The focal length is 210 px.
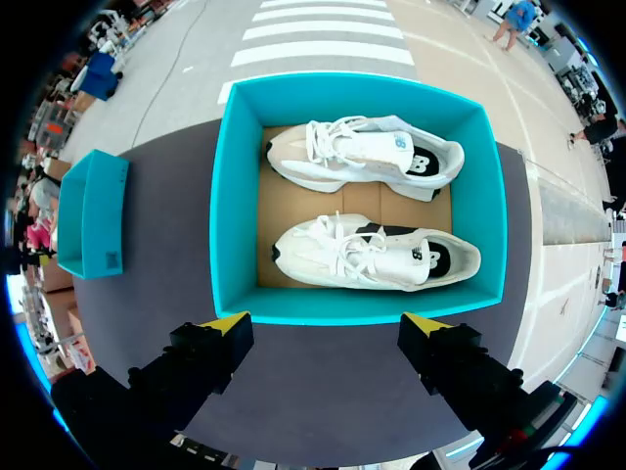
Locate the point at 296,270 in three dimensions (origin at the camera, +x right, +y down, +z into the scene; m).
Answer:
(-0.040, 0.040, 0.273)

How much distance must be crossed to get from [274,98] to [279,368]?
1.536ft

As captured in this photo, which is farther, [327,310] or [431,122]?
[431,122]

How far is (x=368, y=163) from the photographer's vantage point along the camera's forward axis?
0.226 metres

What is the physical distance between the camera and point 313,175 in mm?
281

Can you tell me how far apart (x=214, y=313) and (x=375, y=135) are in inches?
16.07

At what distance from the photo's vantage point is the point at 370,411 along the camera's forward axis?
13.55 inches

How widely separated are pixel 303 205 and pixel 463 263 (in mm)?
264

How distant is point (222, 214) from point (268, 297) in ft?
0.429

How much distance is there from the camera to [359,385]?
34.3 cm

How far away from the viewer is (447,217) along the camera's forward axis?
335 mm

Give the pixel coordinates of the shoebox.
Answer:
[231, 196]

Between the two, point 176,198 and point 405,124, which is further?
point 176,198

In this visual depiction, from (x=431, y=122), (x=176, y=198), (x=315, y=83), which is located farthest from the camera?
(x=176, y=198)

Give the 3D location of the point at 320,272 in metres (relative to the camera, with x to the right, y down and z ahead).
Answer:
(-0.008, 0.041, 0.263)

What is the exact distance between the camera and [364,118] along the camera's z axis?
0.229m

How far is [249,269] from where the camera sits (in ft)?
0.977

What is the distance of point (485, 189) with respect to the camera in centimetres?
23.5
